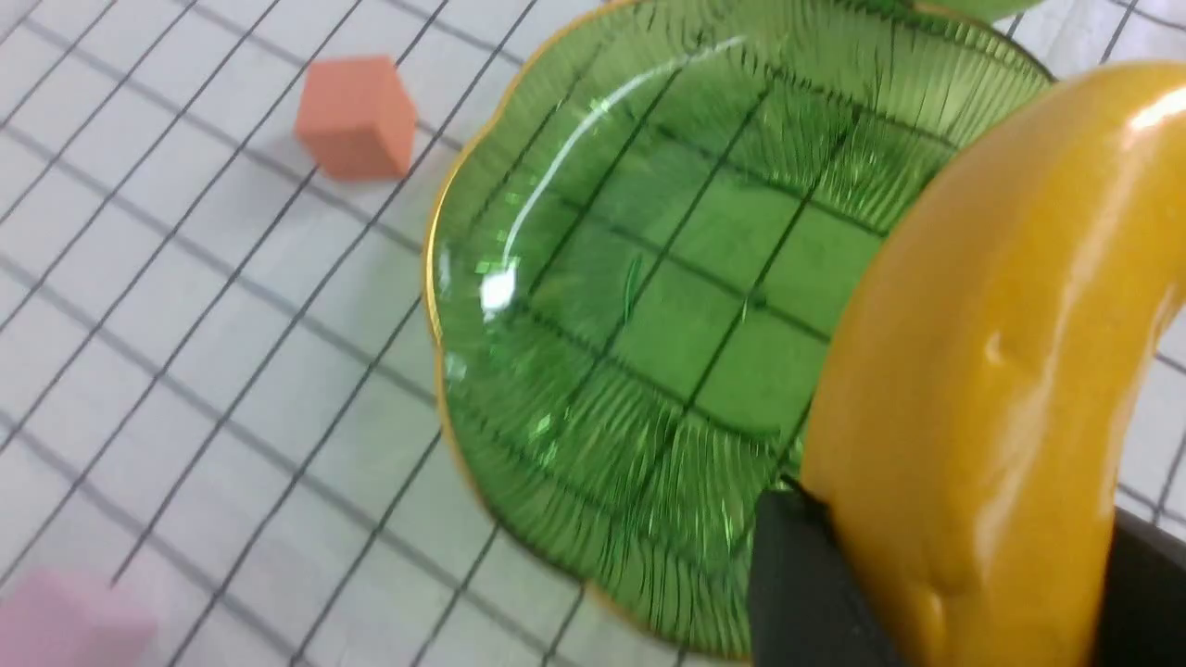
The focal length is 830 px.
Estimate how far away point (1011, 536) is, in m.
0.091
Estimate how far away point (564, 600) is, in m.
0.295
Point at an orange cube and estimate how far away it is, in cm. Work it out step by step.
Pixel: (358, 117)
Edge pixels: (355, 56), (355, 182)
Size in pixels = 182 - 56 = 126 px
Physical size ~ 5.2 cm
Depth = focal length * physical size / size in pixels = 830 * 5.2 / 126 = 34.3 cm
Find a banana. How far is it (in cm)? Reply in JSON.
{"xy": [1001, 371], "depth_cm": 9.3}
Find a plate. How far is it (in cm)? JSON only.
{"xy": [649, 306], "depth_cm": 32.8}
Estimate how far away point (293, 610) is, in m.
0.311
